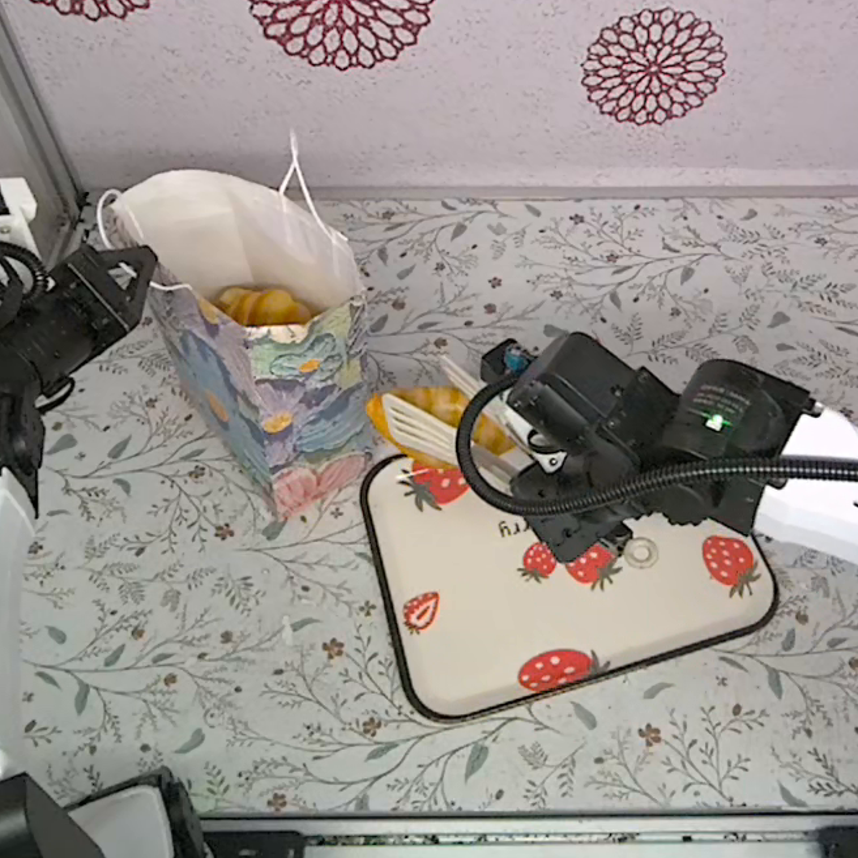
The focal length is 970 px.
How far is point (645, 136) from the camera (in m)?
1.23
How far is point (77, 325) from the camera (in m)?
0.67
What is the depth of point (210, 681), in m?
0.86
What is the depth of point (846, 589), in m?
0.91
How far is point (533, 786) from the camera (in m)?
0.81
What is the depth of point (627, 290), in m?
1.15
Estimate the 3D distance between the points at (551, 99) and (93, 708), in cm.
80.1
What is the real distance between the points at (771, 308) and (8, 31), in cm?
91.5
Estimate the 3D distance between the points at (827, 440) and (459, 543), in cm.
51.5
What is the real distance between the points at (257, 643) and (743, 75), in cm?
82.0
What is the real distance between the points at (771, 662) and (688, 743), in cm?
10.8
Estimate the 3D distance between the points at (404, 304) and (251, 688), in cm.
44.7
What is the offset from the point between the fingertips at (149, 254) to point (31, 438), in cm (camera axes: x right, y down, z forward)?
-0.3, 11.6, -19.1
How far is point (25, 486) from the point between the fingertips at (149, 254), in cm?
24.6
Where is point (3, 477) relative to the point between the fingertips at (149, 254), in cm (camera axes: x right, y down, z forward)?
0.4, 13.0, -23.8
